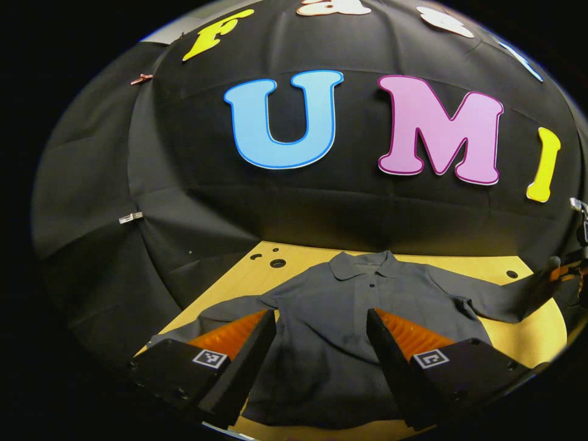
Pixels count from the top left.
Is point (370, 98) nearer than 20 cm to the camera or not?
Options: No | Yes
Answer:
No
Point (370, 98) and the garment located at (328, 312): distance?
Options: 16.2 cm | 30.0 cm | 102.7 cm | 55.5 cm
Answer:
55.5 cm
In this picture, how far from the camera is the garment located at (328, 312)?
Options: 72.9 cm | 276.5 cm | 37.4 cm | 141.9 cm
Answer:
37.4 cm
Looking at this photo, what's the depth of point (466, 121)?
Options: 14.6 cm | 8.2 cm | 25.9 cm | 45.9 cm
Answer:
25.9 cm
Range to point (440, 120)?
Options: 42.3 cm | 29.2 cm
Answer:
29.2 cm
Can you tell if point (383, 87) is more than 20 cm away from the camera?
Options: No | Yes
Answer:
Yes
